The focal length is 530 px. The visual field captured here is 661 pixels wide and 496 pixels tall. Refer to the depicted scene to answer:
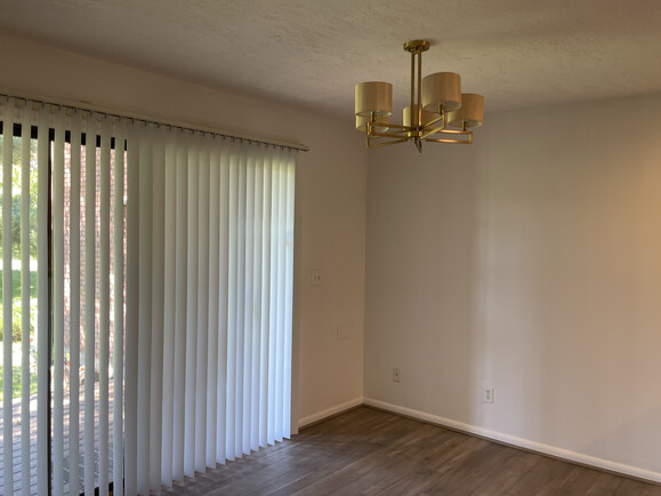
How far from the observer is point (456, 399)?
4.18 meters

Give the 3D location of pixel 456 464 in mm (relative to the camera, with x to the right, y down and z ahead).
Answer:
(836, 1440, 3534)

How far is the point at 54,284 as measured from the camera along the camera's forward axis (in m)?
2.60

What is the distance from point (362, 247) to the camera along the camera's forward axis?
15.2ft

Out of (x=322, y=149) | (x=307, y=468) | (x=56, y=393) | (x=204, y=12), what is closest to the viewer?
(x=204, y=12)

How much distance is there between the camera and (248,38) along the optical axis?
2452mm

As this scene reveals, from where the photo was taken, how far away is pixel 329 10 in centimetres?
212

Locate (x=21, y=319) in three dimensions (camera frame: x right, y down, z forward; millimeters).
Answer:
(-1456, 335, 2476)

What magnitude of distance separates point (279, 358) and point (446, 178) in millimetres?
1902

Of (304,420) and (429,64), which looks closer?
(429,64)

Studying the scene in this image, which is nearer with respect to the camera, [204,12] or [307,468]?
[204,12]

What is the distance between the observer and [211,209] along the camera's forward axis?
3247mm

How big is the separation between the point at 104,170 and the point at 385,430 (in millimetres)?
2792

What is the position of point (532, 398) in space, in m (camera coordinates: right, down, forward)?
(1.45, 1.07, 3.80)

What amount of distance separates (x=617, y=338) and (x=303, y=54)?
8.75 ft

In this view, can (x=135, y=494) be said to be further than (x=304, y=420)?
No

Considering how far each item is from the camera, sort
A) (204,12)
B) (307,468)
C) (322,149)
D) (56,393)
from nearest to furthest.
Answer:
(204,12) < (56,393) < (307,468) < (322,149)

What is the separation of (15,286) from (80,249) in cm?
35

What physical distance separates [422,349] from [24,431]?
9.47 ft

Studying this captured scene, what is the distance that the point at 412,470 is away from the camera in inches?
135

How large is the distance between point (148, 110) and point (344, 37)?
1.29 meters

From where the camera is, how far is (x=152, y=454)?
3051 mm

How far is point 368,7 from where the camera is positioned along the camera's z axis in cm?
209
